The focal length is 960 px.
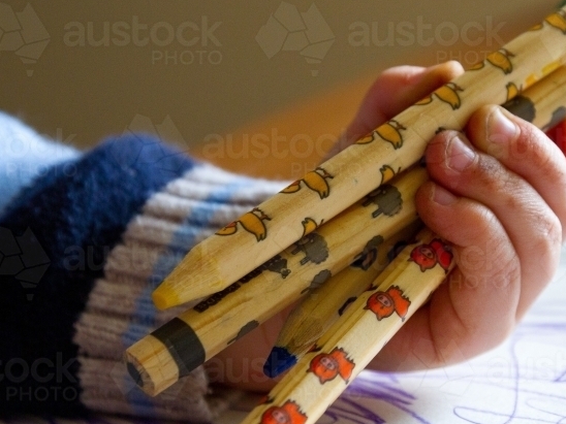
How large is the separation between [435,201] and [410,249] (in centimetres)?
2

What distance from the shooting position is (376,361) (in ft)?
1.11

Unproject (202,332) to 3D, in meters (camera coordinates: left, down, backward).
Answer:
(0.02, 0.03, -0.25)

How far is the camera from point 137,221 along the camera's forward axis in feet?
1.11

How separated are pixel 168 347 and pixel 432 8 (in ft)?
3.64

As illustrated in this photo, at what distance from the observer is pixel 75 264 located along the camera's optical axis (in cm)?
33

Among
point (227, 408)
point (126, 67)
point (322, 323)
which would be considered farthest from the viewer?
point (126, 67)

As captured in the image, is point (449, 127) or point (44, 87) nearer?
point (449, 127)

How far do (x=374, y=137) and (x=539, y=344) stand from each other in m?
0.12

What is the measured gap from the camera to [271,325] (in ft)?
1.09

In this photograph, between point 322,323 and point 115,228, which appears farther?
point 115,228

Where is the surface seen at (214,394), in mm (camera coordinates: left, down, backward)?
(23, 62, -331)

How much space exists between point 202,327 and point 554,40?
0.48 feet

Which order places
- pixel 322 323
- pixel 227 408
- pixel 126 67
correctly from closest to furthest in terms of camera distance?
pixel 322 323
pixel 227 408
pixel 126 67

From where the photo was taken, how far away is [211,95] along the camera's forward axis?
1.34m

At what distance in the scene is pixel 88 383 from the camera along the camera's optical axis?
1.07 feet

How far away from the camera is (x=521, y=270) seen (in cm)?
32

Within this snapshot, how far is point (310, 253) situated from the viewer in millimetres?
268

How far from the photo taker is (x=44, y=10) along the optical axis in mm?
1248

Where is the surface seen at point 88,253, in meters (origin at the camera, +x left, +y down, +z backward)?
(0.07, 0.01, -0.33)

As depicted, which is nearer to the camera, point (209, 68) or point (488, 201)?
point (488, 201)

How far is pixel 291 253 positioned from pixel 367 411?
0.25ft

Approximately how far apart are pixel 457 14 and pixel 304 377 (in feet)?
3.67
